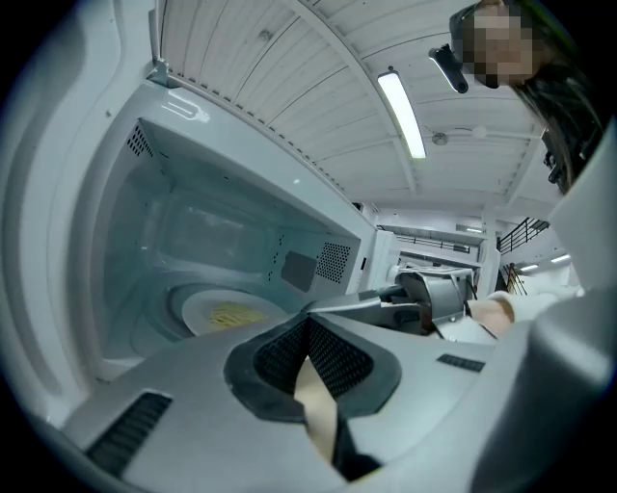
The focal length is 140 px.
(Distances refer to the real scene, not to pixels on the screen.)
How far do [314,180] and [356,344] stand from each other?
0.153 metres

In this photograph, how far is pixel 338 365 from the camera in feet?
0.228

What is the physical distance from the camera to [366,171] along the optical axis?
9.744 ft

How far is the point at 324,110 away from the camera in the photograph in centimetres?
180.1

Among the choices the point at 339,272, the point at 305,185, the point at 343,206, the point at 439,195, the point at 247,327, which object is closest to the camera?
the point at 247,327

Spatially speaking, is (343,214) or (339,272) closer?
(343,214)

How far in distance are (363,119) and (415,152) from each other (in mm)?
921

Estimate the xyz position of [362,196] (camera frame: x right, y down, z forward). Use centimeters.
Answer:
(157.8, -141.9, 402.4)

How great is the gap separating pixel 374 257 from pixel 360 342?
0.235 meters

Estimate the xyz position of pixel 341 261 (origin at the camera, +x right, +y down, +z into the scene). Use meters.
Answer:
(0.063, 0.032, 0.279)

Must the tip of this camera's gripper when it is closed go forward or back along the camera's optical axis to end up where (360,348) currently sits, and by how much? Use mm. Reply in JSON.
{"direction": "back", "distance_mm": 51}

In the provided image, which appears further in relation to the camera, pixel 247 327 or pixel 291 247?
pixel 291 247

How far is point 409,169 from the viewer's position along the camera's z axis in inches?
88.60

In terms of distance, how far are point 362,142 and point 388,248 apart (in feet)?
9.223

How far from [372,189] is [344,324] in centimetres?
408.2

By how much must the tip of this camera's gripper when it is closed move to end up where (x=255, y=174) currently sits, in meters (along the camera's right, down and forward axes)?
(-0.054, -0.114, 0.004)

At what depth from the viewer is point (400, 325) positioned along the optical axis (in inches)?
4.03

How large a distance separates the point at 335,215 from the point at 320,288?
0.548 ft

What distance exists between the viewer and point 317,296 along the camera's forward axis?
295 mm

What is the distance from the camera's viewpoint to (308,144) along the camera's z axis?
273.2 cm

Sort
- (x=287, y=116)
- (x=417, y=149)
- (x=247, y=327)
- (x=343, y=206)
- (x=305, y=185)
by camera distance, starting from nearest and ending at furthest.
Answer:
(x=247, y=327)
(x=305, y=185)
(x=343, y=206)
(x=417, y=149)
(x=287, y=116)

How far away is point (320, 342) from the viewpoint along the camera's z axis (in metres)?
0.086

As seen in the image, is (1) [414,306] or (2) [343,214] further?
(2) [343,214]

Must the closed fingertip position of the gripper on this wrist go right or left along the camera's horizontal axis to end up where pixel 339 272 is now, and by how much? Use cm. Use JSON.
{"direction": "right", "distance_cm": 5.0}

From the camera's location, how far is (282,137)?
2661 mm

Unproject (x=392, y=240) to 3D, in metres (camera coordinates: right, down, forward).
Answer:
(0.168, -0.010, 0.269)

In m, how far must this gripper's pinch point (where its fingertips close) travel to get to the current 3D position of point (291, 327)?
0.035
